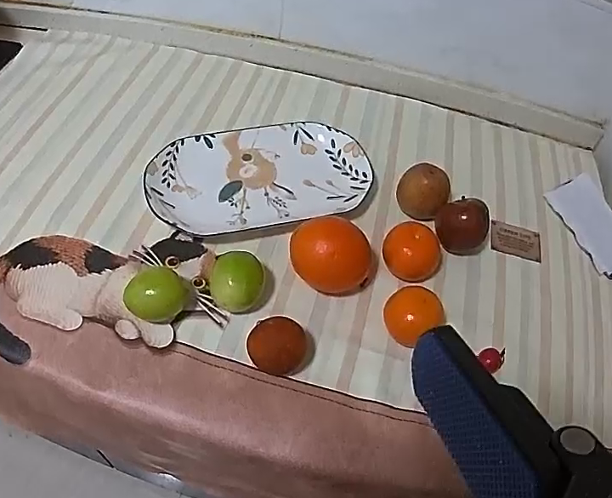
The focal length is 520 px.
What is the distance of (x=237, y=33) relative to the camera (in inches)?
30.21

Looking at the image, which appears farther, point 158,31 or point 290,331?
point 158,31

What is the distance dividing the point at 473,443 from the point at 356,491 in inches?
17.07

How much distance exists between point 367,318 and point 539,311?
0.725 feet

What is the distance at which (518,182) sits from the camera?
71.4 cm

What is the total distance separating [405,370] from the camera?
0.527 metres

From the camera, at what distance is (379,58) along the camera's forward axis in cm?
76.1

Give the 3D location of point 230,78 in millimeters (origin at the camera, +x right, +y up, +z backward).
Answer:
(-112, 260, -765)

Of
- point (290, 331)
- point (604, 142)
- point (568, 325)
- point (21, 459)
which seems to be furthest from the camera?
point (21, 459)

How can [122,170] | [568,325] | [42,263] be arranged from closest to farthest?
[42,263]
[568,325]
[122,170]

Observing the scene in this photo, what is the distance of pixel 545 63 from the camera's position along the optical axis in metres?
0.699

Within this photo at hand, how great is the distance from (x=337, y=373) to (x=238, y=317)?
4.62 inches

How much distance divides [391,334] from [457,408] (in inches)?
17.20

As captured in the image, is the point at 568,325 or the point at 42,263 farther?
the point at 568,325

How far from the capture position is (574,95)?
0.729 meters

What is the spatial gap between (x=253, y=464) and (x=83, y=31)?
754 mm

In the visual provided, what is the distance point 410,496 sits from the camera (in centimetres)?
46.9

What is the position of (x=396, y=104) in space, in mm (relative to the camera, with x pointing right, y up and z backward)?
(145, 217, -777)

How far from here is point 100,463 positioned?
1.115 m

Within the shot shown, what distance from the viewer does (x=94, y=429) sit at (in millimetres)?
529

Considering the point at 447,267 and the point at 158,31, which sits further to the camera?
the point at 158,31

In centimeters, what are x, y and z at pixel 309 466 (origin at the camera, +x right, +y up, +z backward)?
(1.1, -20.2, -46.0)

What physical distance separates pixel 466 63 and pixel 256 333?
0.520 meters
